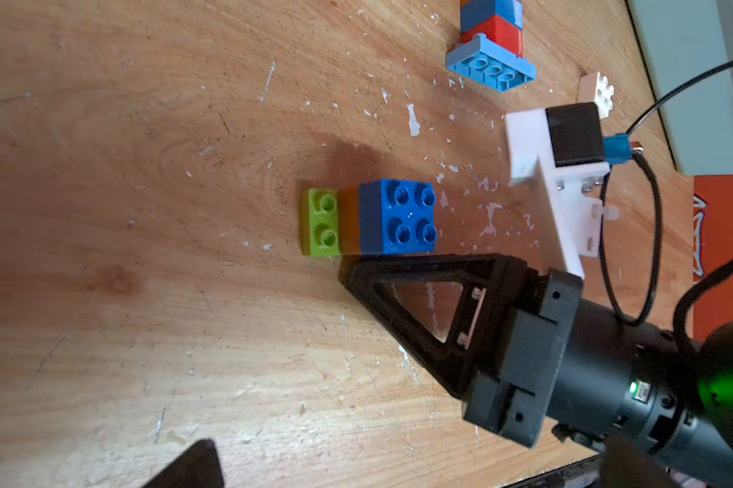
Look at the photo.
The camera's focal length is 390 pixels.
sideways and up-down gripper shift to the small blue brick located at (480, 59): right: 4.9 cm / up: 7.2 cm
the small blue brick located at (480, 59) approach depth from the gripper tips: 21.9 cm
